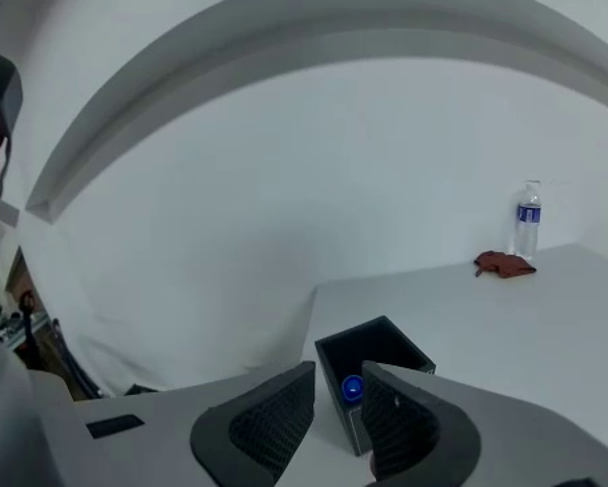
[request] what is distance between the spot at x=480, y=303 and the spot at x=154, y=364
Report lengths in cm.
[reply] About 136.6 centimeters, straight-line.
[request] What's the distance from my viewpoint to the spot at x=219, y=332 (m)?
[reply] Looks like 0.668 meters.
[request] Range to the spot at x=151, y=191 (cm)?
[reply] 54.2 centimeters from the camera.
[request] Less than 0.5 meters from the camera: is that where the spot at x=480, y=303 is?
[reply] yes
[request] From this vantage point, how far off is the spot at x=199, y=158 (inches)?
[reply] That's 19.4 inches.
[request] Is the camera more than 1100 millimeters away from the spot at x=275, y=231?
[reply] no
